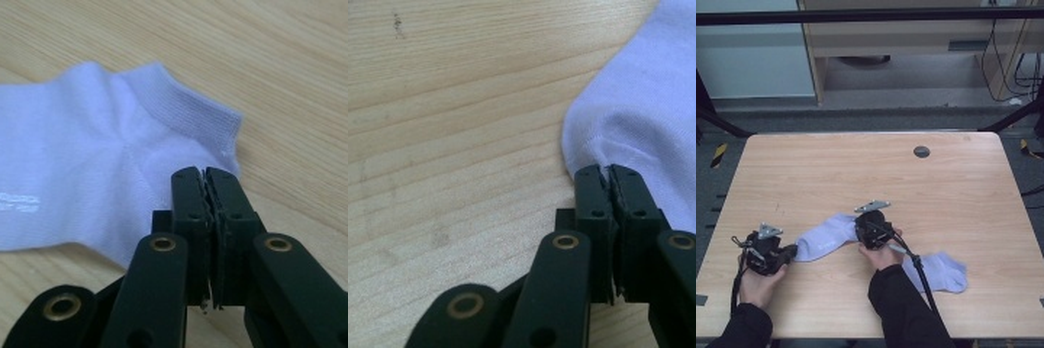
**Question:** In this image, which is closer: the surface at column 430, row 261 or the surface at column 493, row 115? Reply in plain English.
**Answer:** The surface at column 430, row 261 is nearer.

**Question:** dist the pale lilac sock at column 693, row 109 to the surface at column 443, row 183? Report lengths in cm. Reply in plain English.
**Answer:** 10.0 cm or so.

**Question:** What's the distance from my viewpoint to the pale lilac sock at column 693, row 109? Report lengths in cm. Reply in plain English.
**Answer:** Looks like 11.5 cm.

**Question:** From this vantage point, how far off is the surface at column 632, row 69? Report lengths in cm. Reply in plain English.
**Answer:** Maybe 12.7 cm.

